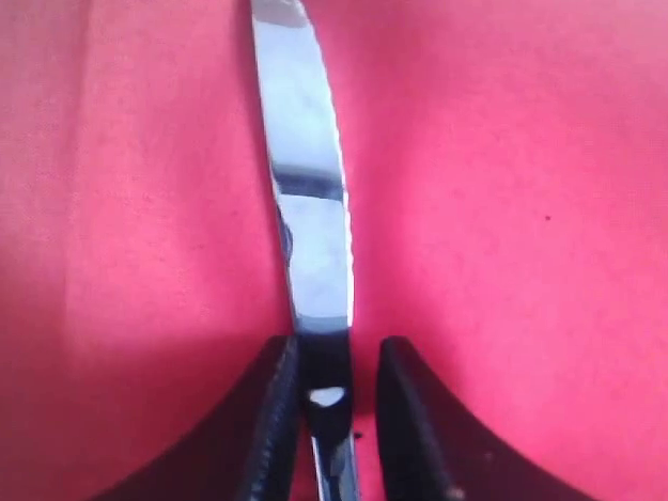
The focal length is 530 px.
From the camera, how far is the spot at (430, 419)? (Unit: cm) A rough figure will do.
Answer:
The spot at (430, 419) sits about 8 centimeters away.
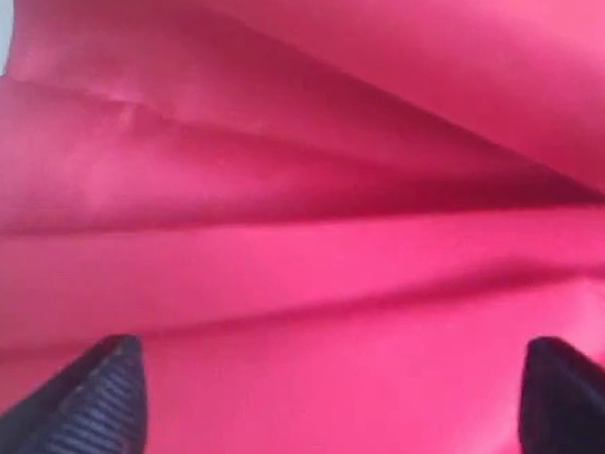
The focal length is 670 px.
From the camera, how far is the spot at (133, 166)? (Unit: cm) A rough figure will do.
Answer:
The spot at (133, 166) sits about 23 centimeters away.
